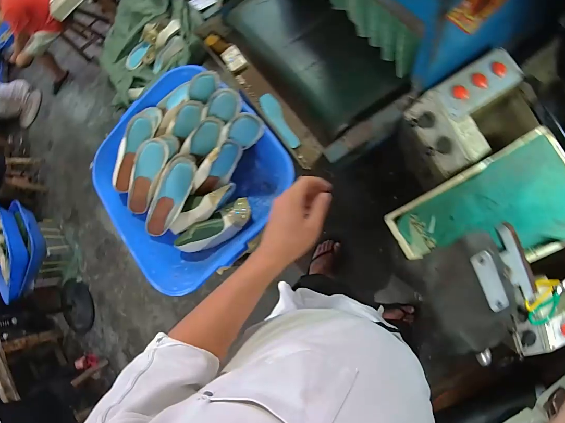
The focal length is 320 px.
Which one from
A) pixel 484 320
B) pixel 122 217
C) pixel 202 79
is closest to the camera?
pixel 484 320

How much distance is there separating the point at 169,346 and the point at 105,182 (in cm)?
74.1

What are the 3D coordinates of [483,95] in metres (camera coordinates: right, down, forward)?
(0.443, -0.271, 0.571)

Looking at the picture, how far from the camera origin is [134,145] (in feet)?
2.79

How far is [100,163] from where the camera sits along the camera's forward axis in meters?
0.93

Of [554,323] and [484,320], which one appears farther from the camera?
[554,323]

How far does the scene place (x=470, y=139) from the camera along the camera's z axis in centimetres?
61.1

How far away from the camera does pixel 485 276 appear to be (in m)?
0.39

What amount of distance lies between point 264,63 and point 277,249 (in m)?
0.72

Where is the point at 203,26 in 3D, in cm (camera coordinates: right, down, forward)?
(-26.5, -67.5, 98.6)

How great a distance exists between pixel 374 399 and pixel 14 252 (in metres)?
2.04

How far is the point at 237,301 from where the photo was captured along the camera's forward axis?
1.382ft

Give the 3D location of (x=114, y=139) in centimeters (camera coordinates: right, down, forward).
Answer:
(-53.6, -25.0, 91.7)

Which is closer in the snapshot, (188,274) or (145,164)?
(145,164)

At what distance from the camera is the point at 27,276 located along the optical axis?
4.796 feet

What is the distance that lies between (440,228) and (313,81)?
51.0 centimetres

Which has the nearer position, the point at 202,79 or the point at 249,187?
the point at 202,79

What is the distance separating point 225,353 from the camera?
41.6 cm

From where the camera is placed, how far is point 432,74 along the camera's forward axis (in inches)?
25.29

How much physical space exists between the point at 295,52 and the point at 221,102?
272mm

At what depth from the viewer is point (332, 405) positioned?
0.776 feet

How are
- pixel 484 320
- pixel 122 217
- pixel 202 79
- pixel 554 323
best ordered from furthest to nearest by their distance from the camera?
1. pixel 122 217
2. pixel 202 79
3. pixel 554 323
4. pixel 484 320

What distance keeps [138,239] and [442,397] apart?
1.40 meters
